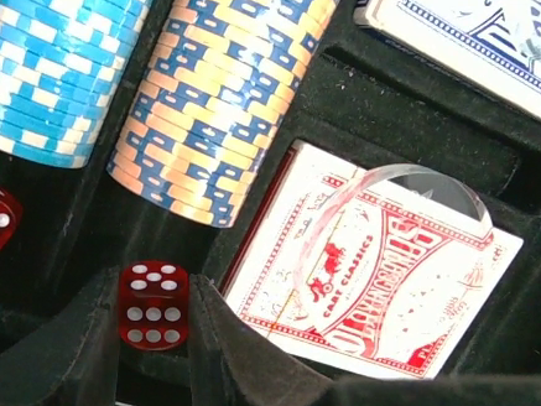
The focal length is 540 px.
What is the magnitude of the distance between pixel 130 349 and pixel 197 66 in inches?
3.26

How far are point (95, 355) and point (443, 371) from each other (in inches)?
6.66

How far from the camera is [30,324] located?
13.7 cm

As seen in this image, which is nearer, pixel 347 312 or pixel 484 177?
pixel 347 312

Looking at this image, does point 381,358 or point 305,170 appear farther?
point 381,358

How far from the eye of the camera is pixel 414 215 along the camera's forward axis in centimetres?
17.6

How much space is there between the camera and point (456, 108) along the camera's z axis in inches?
7.44

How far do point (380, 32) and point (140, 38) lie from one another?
0.222 feet

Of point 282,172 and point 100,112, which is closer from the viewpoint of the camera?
point 100,112

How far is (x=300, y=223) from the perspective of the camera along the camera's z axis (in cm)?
16.7

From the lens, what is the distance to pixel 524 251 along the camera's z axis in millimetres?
214

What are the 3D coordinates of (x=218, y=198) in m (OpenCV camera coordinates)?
(-0.014, -0.001, 0.138)

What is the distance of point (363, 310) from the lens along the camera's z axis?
0.602 ft

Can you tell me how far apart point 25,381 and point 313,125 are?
118 mm

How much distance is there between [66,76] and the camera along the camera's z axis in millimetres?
117

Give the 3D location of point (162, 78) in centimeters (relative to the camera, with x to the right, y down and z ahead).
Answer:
(-2.7, -3.1, 13.2)

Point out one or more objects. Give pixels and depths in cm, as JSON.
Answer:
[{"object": "red card deck", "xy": [376, 264], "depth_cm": 17.9}, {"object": "small red die", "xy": [154, 319], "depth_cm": 13.5}, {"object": "blue card deck", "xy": [525, 4], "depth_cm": 17.0}]

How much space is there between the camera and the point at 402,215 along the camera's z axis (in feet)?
0.574
